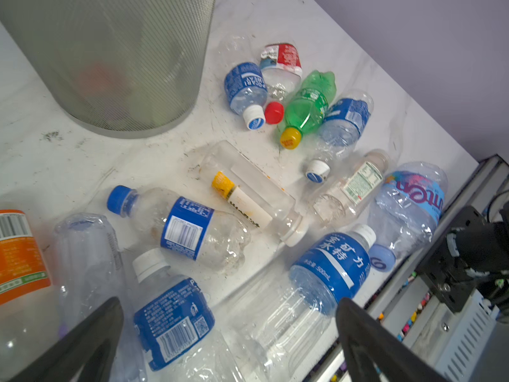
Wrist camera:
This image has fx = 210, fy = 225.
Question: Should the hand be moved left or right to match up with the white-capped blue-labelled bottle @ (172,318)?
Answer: left

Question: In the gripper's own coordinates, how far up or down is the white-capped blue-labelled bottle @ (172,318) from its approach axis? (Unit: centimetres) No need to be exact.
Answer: down 9cm

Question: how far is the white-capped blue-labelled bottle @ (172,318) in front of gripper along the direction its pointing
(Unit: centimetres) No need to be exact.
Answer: 5cm

